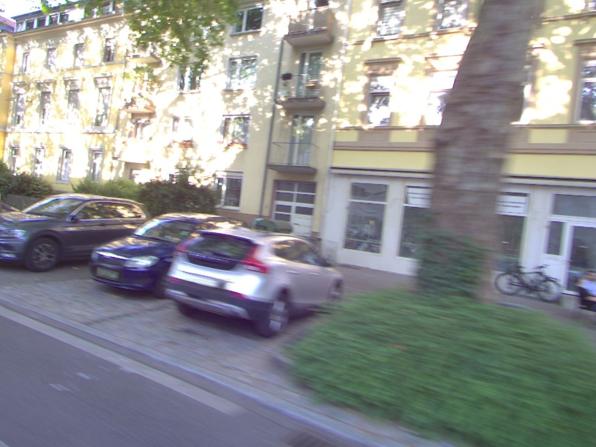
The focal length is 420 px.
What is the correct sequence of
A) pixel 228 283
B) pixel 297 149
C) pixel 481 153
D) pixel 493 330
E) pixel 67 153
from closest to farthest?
pixel 493 330 < pixel 481 153 < pixel 228 283 < pixel 297 149 < pixel 67 153

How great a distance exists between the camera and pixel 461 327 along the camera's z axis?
4.63 m

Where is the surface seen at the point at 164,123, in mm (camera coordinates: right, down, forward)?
(-7421, -5382, 22603)

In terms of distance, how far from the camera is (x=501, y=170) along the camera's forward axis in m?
5.17

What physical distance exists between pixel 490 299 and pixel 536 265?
1080 cm

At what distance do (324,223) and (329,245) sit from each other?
0.96 meters

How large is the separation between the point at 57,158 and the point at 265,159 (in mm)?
16361

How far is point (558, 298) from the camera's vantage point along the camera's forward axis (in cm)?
1333

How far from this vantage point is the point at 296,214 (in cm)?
1900

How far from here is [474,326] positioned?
435 cm

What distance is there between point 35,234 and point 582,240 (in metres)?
15.6

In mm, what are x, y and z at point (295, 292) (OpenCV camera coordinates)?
(-51, 1040, 6485)

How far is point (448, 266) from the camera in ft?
17.7

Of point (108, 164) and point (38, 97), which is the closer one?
point (108, 164)

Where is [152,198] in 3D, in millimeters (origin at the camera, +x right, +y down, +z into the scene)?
(-6373, -1046, 17668)

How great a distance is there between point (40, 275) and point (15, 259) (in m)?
0.56

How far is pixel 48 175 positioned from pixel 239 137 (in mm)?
15569

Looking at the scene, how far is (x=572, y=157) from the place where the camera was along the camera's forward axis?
14.4m

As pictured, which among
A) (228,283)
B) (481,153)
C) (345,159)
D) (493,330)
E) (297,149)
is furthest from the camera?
(297,149)

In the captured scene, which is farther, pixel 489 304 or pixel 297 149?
pixel 297 149

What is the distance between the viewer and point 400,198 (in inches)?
658

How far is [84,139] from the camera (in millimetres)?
25645
